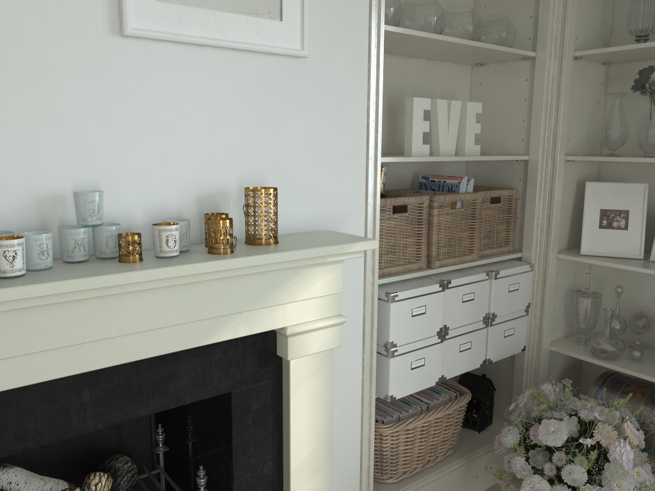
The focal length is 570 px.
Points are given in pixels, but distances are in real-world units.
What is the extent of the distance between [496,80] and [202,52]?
4.97 feet

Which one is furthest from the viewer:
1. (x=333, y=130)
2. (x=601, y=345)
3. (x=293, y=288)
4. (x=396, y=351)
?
(x=601, y=345)

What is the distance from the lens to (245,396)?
4.75 feet

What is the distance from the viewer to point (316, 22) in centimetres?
155

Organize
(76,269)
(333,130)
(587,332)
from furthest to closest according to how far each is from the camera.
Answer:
(587,332), (333,130), (76,269)

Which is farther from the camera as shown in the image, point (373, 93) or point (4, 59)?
point (373, 93)

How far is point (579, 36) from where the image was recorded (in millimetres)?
2298

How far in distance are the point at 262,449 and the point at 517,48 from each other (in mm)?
1869

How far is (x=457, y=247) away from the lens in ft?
7.10

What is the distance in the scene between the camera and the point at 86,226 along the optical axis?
46.4 inches

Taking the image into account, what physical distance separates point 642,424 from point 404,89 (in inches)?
62.8

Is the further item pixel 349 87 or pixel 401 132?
pixel 401 132

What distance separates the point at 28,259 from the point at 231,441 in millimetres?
677

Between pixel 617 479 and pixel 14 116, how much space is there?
1862 mm

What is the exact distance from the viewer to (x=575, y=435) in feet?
5.96

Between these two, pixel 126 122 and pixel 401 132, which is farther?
pixel 401 132

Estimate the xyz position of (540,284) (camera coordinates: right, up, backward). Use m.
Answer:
(0.90, -0.17, -2.41)

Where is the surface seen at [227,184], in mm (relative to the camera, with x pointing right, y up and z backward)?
(-257, 157, -1457)

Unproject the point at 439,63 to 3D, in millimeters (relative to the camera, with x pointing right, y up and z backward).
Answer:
(474, 773, -2409)

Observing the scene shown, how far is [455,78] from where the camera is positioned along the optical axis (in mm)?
2485

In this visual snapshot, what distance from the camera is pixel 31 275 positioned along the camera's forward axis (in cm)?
106

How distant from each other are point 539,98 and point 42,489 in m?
2.14

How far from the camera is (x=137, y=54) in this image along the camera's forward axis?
1273 mm
